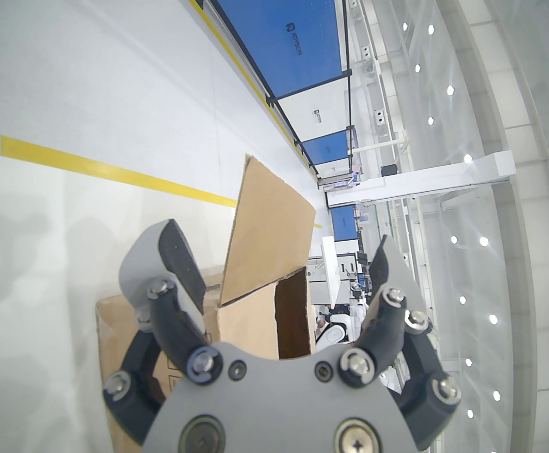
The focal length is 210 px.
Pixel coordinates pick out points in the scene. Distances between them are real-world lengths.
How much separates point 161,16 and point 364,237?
690.1 cm

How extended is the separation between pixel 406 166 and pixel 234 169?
5757 millimetres

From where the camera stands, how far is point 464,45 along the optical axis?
12.859 feet

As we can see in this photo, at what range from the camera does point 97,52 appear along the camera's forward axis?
0.78 metres

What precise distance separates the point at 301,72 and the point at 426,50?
5480mm

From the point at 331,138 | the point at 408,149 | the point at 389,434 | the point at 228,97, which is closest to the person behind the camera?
the point at 389,434

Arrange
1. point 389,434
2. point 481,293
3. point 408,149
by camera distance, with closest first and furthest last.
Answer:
1. point 389,434
2. point 481,293
3. point 408,149

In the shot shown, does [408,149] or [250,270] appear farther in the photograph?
[408,149]

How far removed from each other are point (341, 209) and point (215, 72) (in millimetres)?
5726

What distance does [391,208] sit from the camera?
256.78 inches

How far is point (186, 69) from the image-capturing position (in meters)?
1.31

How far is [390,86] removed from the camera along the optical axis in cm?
583.1

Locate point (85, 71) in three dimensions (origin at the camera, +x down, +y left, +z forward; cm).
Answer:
(-61.4, 77.5, 74.0)

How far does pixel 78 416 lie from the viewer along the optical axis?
0.17 m

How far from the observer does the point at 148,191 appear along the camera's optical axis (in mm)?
284

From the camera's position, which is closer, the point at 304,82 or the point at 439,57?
the point at 304,82

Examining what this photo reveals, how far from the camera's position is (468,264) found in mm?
5034

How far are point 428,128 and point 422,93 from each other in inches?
39.76

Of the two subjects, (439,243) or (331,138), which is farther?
(439,243)

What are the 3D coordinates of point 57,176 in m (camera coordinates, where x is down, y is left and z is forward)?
(-0.049, 0.221, 0.189)

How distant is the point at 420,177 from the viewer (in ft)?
16.19

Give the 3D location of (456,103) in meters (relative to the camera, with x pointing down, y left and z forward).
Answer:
(-2.883, -4.112, 4.488)

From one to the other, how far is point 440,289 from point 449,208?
7.577 feet
